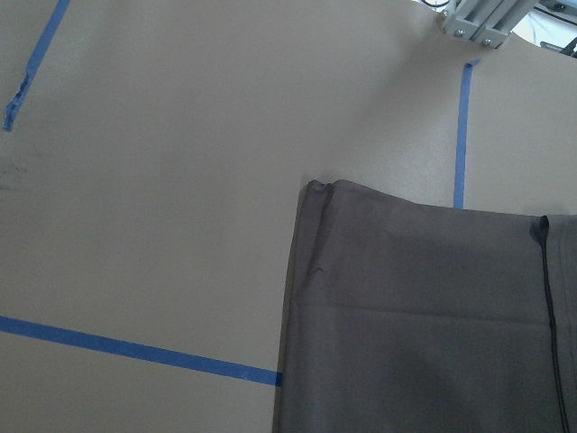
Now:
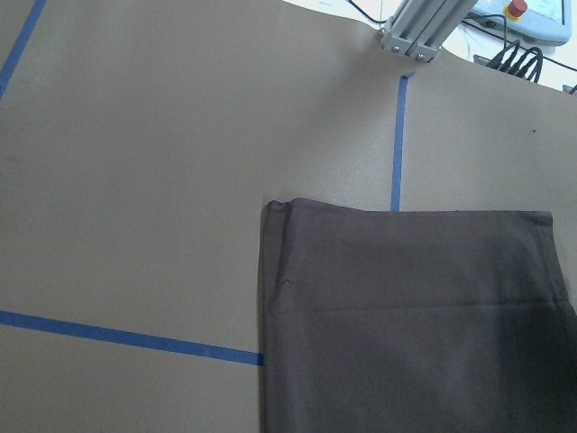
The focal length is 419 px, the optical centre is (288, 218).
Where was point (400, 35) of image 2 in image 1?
[466, 17]
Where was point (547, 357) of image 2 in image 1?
out of view
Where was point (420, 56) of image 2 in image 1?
[487, 41]
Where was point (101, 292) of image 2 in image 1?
[130, 303]
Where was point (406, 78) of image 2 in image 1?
[470, 65]
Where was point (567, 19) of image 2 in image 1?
out of view
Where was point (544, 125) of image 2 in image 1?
out of view
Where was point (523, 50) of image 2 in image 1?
out of view
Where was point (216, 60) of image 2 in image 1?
[259, 47]
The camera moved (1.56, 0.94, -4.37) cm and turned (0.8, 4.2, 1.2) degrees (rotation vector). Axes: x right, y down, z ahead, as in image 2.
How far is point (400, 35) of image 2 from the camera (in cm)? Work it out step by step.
In image 1: (466, 17)
Lens distortion: small
Without the rotation = (466, 17) rotated by (-0.8, -4.2, -1.2) degrees = (426, 26)
Shift in x = 426 - 400 = 26 px
Pixels from centre = 426 - 288 = 138 px
Depth = (focal length · move right - pixels from centre · move ahead) / shift = (419 · 1.56 - 138 · (-4.37)) / 26 = (653.64 - (-603.06)) / 26 = 1256.7 / 26 = 48.3 cm
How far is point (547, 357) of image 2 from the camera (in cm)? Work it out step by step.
In image 1: out of view, so can't triangulate
Estimated depth ≈ 43.2 cm
